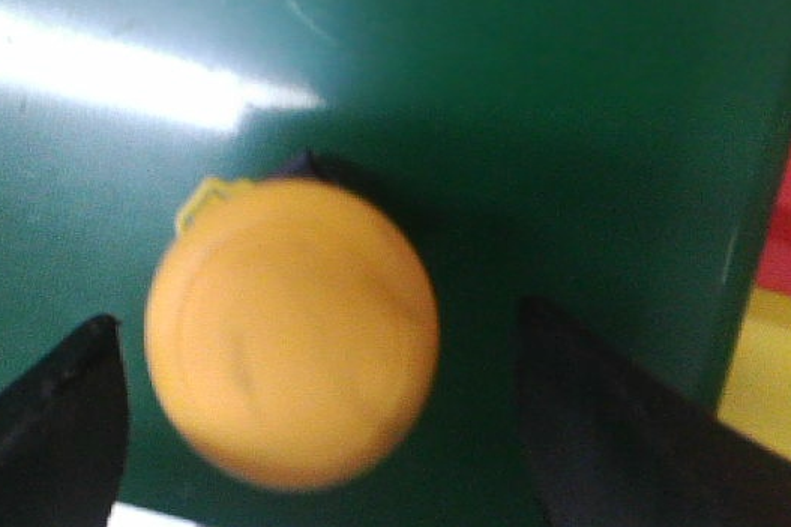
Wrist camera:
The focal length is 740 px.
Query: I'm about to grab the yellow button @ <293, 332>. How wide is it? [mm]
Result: That'd be about 41 mm.
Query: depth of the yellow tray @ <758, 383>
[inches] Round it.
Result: 9 in, roughly.
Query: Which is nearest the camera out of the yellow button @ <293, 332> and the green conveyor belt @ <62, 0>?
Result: The yellow button sits closer.
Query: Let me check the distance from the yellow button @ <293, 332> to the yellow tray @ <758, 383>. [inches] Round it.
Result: That's roughly 8 in.
